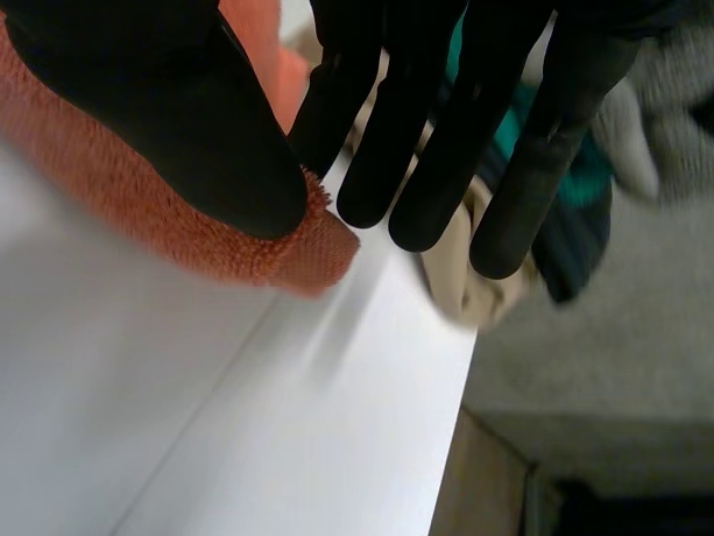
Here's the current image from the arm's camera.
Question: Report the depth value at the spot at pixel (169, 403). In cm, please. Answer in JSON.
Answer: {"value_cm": 18.2}

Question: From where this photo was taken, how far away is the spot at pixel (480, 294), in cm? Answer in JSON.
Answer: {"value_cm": 28.1}

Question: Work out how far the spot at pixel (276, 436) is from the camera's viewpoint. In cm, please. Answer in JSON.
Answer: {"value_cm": 20.5}

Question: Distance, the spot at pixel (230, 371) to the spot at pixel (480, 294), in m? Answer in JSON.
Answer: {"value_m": 0.157}

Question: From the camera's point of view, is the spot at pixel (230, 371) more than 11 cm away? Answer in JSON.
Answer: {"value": true}

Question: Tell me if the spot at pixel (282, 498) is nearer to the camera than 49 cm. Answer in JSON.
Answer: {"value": true}

